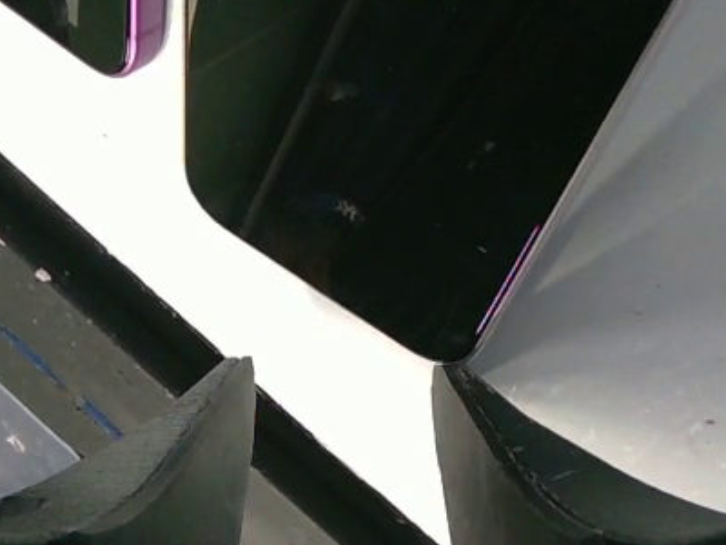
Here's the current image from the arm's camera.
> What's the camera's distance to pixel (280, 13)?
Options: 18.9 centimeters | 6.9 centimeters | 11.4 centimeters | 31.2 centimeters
11.4 centimeters
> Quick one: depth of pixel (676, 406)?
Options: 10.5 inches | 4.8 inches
4.8 inches
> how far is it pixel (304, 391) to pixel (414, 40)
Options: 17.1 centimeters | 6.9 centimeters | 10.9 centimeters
10.9 centimeters
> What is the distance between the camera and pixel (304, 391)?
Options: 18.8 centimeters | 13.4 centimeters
18.8 centimeters
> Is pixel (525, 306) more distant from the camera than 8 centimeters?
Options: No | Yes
Yes
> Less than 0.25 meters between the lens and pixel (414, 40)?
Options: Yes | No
Yes
